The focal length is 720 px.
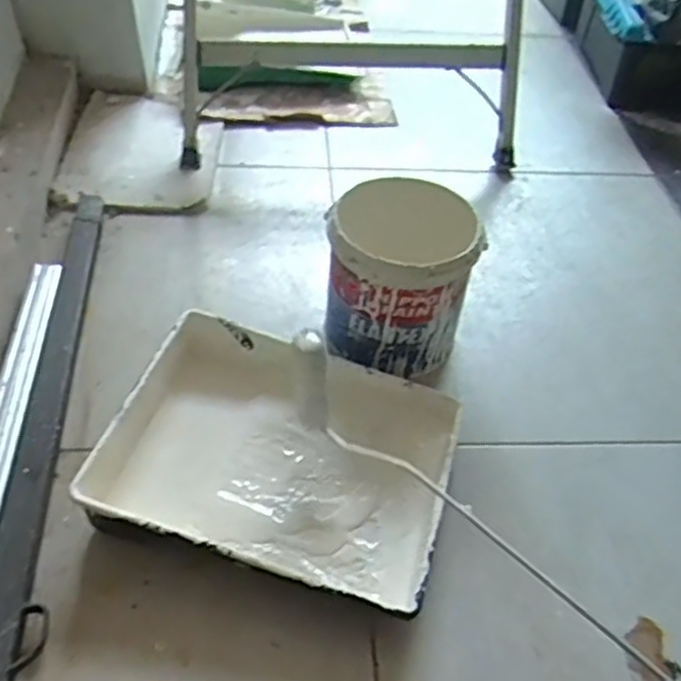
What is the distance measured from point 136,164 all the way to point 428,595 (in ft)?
2.787

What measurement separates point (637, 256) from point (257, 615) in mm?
815

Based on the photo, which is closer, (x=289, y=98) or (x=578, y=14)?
(x=289, y=98)

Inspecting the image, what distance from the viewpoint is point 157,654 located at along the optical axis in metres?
0.681

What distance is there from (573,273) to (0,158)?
2.936 ft

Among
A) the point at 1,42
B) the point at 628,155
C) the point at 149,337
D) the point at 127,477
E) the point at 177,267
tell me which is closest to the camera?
the point at 127,477

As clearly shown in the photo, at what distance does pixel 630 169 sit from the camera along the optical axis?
1.342 m

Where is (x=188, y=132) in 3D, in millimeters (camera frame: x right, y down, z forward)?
(-255, -347, 1198)

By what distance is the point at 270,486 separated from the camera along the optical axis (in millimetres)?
786

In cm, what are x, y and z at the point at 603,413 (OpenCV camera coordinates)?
(34.6, 9.6, 94.2)

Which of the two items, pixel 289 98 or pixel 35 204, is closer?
pixel 35 204

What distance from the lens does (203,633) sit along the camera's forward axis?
0.695m

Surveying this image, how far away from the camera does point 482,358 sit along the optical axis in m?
0.964

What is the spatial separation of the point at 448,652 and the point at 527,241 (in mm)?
706

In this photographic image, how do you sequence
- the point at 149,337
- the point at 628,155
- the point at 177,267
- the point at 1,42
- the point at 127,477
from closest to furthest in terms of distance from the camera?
the point at 127,477 < the point at 149,337 < the point at 177,267 < the point at 1,42 < the point at 628,155

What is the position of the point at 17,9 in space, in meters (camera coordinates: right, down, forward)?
(-0.559, -0.573, 1.242)

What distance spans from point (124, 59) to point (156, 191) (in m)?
0.333

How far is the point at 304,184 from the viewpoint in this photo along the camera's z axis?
121.9cm

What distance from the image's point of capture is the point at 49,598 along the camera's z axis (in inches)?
28.05

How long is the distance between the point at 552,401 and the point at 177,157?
2.400ft

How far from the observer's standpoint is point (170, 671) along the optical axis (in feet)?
2.184

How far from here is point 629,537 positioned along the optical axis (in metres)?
0.772

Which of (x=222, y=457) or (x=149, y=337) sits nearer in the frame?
(x=222, y=457)
